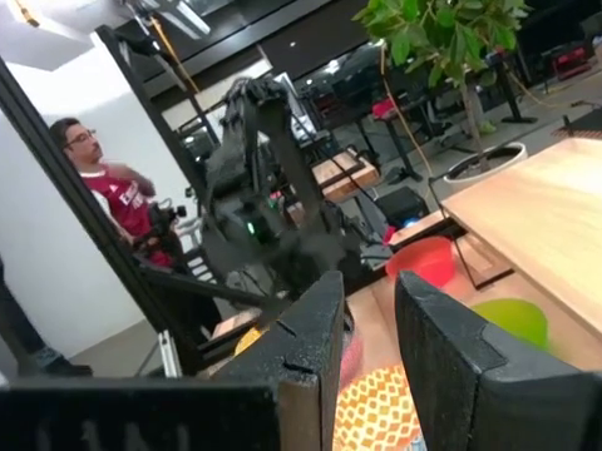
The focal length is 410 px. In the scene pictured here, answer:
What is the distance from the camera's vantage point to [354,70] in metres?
3.94

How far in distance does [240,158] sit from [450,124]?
4.13 m

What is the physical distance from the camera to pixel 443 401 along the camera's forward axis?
0.238ft

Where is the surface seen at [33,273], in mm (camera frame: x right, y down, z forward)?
(-2175, 394, 3539)

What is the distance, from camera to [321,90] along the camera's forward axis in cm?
397.2

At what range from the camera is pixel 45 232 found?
11.448ft

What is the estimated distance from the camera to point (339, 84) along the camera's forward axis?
3.96 metres

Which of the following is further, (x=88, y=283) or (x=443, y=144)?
(x=443, y=144)

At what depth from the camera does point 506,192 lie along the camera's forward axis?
45.9 cm

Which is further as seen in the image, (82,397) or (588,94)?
(588,94)

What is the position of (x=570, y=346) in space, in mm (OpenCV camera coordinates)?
(279, 126, 398)

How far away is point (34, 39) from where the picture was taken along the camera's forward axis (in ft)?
9.79

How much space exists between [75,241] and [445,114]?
3.62 metres

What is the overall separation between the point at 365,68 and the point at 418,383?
419.7 cm

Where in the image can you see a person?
(95,177)

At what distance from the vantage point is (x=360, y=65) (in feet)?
12.89

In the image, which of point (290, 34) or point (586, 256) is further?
point (290, 34)

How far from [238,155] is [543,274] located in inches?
14.04
